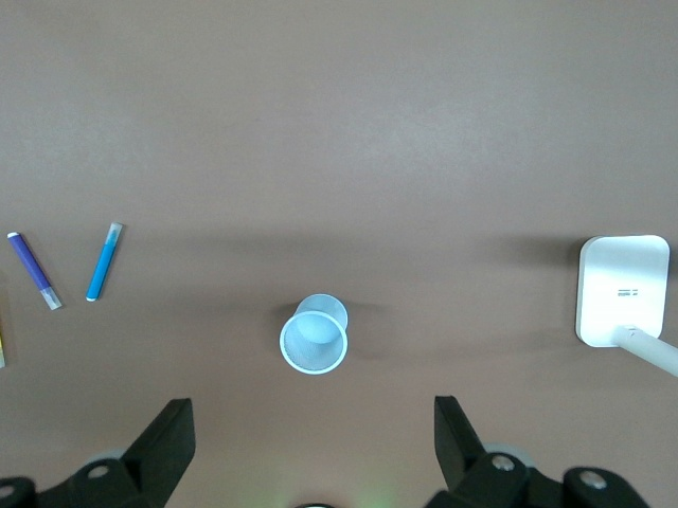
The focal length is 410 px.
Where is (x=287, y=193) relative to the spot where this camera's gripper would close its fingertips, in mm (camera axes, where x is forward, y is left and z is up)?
(441, 69, 152)

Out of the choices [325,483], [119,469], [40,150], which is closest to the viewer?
[119,469]

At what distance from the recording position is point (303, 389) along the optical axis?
0.66 metres

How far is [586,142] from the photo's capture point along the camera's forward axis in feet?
1.88

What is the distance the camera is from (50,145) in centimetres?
60.6

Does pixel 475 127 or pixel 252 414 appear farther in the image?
pixel 252 414

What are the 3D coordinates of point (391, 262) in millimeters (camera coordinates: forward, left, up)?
(618, -75, -11)

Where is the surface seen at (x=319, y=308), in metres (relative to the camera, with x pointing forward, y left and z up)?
(0.571, 0.031, -0.073)

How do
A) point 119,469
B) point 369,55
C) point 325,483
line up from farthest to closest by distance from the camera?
1. point 325,483
2. point 369,55
3. point 119,469

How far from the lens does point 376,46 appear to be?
1.842 ft

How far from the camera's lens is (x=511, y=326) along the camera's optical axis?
628mm

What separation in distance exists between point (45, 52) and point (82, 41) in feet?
0.19

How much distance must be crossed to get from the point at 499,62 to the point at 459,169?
0.500ft

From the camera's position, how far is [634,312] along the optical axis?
0.60 meters

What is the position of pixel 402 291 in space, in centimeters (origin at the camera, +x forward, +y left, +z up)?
(62.6, -9.2, -5.5)

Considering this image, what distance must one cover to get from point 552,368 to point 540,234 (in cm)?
21.6

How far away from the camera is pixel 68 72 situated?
58.6 centimetres

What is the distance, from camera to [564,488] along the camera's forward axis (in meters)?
0.10

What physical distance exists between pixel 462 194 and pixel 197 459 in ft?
2.03

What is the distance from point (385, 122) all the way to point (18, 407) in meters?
0.77

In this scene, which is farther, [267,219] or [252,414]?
[252,414]

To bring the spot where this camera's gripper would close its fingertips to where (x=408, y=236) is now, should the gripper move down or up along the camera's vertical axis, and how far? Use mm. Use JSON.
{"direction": "up", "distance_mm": 88}

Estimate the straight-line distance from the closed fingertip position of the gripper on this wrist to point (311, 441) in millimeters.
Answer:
576

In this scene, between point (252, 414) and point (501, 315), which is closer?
point (501, 315)

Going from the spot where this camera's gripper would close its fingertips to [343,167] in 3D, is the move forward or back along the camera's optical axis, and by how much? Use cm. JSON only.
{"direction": "forward", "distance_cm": 43.1}

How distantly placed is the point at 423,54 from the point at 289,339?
435mm

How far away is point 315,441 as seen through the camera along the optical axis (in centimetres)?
68.1
